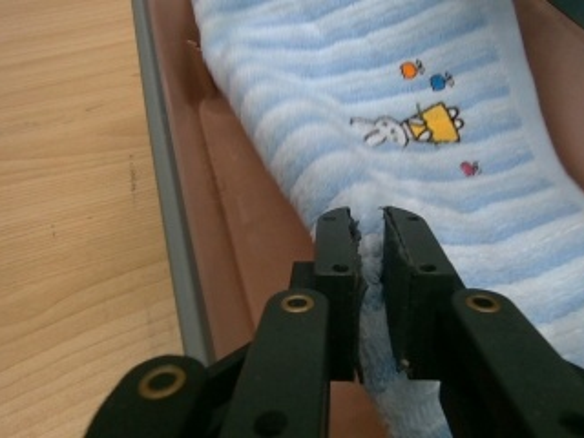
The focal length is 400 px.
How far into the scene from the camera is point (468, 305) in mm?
68

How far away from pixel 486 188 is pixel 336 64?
9.9cm

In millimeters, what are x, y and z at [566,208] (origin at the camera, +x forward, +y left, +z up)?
(173, -128, 5)

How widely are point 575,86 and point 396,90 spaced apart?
3.31 inches

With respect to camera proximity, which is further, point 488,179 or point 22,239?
point 22,239

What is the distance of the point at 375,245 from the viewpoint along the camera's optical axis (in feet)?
0.396

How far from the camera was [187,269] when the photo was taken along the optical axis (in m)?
0.110

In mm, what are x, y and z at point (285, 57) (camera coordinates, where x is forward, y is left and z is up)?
(200, 3, 81)

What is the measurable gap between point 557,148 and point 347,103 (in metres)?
0.110

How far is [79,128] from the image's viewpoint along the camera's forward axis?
26.6 cm

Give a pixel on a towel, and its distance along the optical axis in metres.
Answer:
(449, 183), 0.183 metres

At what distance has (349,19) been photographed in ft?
0.692

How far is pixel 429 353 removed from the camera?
0.079 meters

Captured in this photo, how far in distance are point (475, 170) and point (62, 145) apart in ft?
0.797

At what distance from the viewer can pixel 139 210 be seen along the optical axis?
22.5cm

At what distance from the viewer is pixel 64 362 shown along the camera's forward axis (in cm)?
18.1

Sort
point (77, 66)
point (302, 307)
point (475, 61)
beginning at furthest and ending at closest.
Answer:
point (77, 66) → point (475, 61) → point (302, 307)

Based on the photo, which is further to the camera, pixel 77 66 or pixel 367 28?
pixel 77 66
